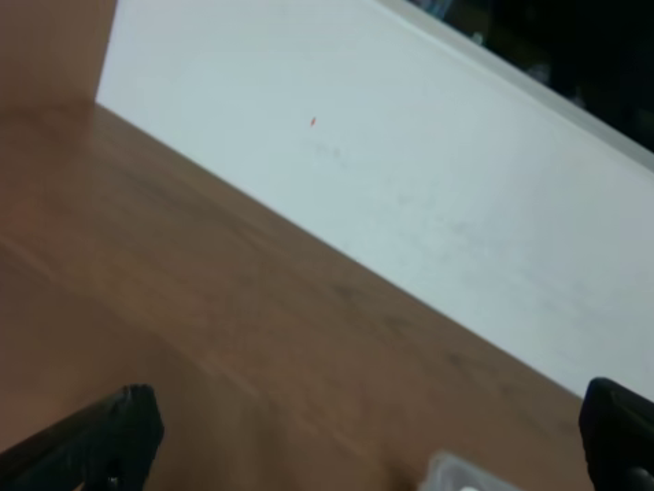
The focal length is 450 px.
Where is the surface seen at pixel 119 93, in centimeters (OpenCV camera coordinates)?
(-34.3, -25.2, 76.4)

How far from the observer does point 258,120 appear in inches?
27.83

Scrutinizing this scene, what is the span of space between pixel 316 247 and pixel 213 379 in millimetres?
325

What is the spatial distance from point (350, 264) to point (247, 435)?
14.70 inches

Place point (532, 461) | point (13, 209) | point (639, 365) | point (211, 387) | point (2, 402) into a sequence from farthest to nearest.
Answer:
point (639, 365), point (532, 461), point (13, 209), point (211, 387), point (2, 402)

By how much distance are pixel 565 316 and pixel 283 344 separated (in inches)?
17.99

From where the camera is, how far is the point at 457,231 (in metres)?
0.68

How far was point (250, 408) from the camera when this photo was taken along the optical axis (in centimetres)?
44.3

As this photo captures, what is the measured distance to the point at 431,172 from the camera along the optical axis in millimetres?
656

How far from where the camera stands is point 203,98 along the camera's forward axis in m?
0.72

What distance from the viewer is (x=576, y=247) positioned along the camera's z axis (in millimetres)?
634

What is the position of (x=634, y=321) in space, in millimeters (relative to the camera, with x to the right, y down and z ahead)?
(477, 118, 652)

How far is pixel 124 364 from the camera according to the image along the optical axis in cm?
42.2

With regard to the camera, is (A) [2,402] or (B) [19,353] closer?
(A) [2,402]

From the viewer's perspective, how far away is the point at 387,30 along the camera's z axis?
23.57 inches

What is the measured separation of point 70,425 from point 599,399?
0.10 metres

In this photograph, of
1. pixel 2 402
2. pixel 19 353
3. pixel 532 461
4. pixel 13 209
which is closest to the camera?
pixel 2 402

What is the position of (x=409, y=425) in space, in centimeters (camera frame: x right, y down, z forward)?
(9.7, 21.1, 51.3)

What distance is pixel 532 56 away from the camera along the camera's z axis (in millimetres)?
741

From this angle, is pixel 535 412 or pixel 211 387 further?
pixel 535 412

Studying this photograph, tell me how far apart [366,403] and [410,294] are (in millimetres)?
275

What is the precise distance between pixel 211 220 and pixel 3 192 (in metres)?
0.24

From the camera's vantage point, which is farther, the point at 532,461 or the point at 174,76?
the point at 174,76
